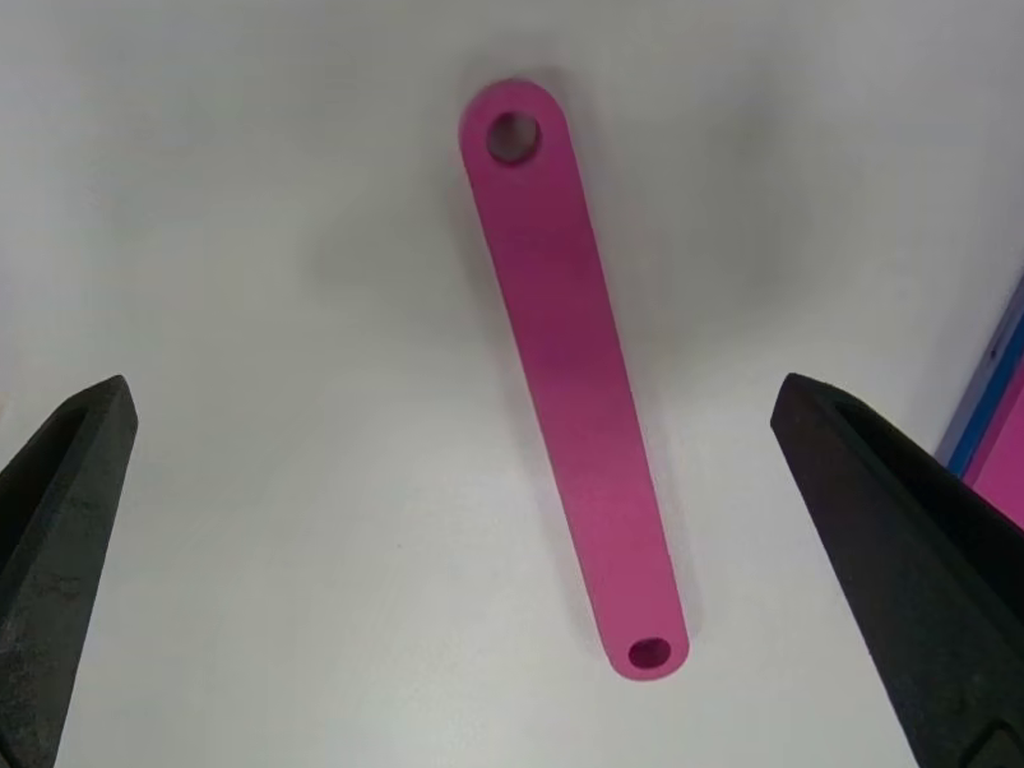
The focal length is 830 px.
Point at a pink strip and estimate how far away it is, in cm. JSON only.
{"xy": [528, 192], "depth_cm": 13.7}
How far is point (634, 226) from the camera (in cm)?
14.6
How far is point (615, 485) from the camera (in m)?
0.162
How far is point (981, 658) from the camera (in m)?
0.078
